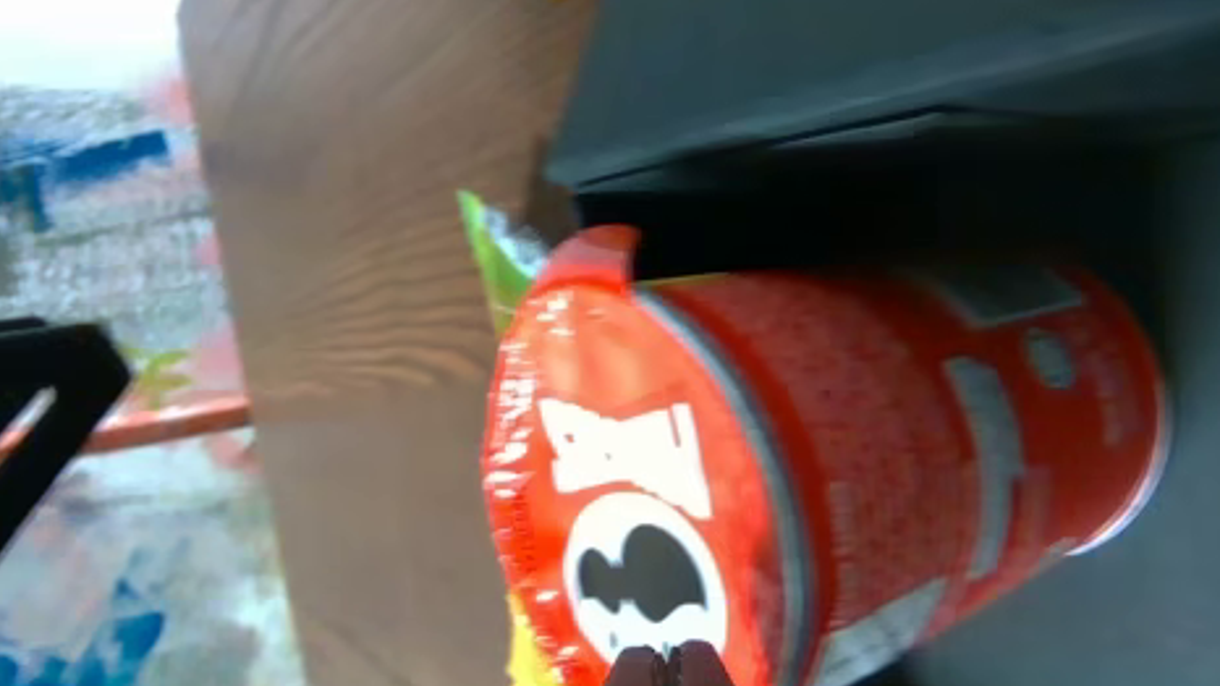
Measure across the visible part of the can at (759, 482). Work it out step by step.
Physical size: about 11.6 cm
Edges: (486, 459), (1132, 515)
Apparent size = sqrt((1132 - 486)^2 + (515 - 459)^2) = 648 px
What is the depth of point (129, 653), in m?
0.933
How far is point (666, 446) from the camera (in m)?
0.108
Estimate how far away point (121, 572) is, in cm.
92.8
